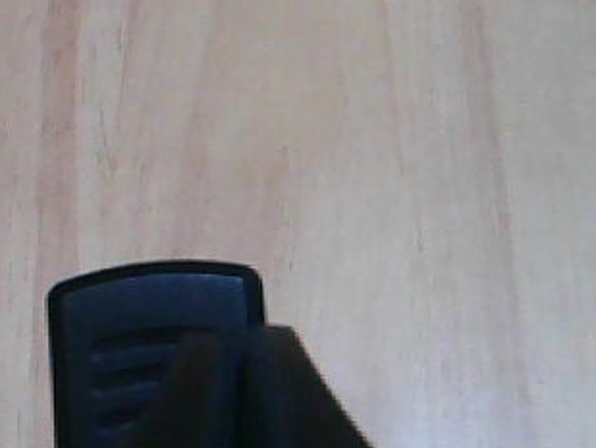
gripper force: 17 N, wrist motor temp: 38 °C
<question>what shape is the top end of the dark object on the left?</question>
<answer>It's a broad, gently curved edge with rounded corners.</answer>
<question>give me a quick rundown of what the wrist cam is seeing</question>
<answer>A pale wood-grain surface fills most of the view. At the bottom left there's a dark blue and black object with ridges on it, partly cut off by the frame. A blurry dark shape, probably part of the gripper, overlaps it at the bottom edge.</answer>
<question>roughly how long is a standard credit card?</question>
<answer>About 8.6 cm</answer>
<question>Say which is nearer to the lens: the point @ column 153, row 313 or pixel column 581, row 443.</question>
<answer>point @ column 153, row 313</answer>
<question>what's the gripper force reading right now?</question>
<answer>The gripper force reads 17 N.</answer>
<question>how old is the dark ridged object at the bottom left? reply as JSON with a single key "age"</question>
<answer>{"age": "can't tell from the photo"}</answer>
